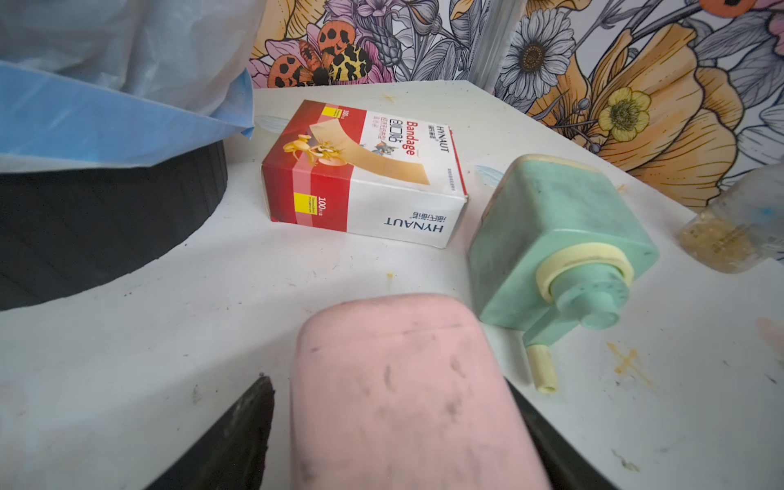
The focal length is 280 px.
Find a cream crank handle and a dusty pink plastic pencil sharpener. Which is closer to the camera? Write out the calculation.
Cream crank handle: at (542, 370), depth ≈ 13.7 cm
Dusty pink plastic pencil sharpener: at (403, 433), depth ≈ 5.5 cm
Comparison: 5.5 < 13.7
Answer: dusty pink plastic pencil sharpener
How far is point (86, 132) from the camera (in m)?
0.101
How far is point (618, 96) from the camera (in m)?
0.378
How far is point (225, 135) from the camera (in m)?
0.161
